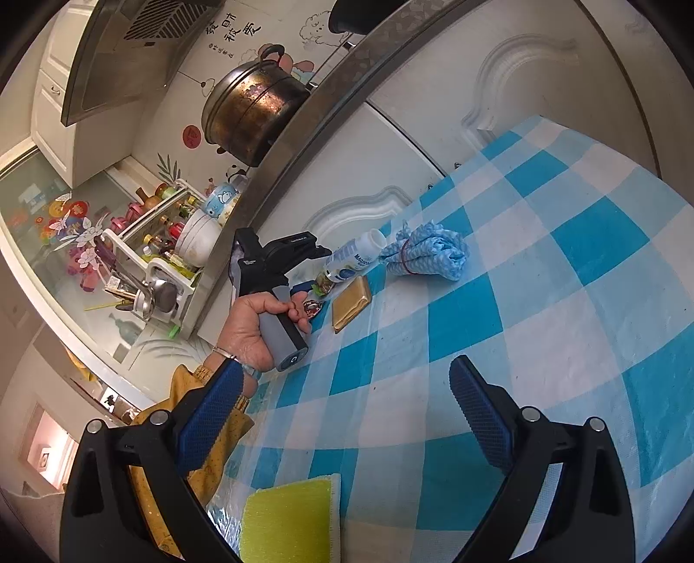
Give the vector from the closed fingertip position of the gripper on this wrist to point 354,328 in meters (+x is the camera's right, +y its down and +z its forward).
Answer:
(0.005, 0.009, 0.156)

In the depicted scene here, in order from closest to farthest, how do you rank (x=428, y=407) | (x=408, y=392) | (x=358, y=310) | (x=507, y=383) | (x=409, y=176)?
(x=507, y=383) → (x=428, y=407) → (x=408, y=392) → (x=358, y=310) → (x=409, y=176)

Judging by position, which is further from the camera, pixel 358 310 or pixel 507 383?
pixel 358 310

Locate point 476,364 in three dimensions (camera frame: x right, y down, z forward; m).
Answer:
(0.076, 0.046, 0.141)

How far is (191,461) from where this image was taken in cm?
6.0

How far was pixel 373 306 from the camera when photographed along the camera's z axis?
0.928 feet

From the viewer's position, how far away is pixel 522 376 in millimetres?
112

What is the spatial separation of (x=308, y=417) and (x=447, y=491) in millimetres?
170

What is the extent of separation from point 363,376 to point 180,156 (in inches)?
46.69

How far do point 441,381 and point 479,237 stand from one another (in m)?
0.127

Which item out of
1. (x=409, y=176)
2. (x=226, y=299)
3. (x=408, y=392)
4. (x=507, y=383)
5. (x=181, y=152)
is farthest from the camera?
(x=181, y=152)

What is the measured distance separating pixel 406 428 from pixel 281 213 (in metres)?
0.385

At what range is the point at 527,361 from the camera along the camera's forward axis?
11.5 cm

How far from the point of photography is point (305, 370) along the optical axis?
1.038 ft

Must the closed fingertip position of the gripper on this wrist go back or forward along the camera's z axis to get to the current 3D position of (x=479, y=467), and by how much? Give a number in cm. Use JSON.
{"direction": "back", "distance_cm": 3.2}

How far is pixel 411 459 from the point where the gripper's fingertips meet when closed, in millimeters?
75

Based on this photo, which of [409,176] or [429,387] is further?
[409,176]

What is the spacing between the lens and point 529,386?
10.5cm

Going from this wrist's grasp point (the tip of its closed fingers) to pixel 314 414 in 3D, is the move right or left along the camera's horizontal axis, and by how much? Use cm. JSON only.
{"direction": "left", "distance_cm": 3.4}

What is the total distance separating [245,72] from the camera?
1.344ft

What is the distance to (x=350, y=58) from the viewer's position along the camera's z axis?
9.29 inches

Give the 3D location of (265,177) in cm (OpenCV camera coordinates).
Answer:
(-12.5, -16.3, 36.4)

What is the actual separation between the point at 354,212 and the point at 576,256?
0.337 meters

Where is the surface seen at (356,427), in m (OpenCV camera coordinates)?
(0.006, 0.108, 0.185)

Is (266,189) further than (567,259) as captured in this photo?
Yes

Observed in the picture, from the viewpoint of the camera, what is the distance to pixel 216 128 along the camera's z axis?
0.478 meters

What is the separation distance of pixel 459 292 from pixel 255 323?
0.209m
